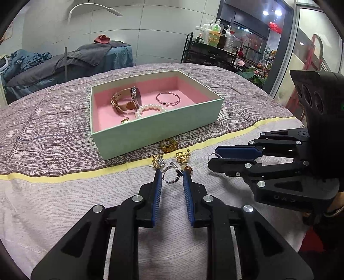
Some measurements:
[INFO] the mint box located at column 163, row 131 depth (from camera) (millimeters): 179
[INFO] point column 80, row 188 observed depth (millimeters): 123
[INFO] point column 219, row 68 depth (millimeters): 522
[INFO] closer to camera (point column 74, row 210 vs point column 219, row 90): point column 74, row 210
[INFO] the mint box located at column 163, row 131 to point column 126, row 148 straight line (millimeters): 55
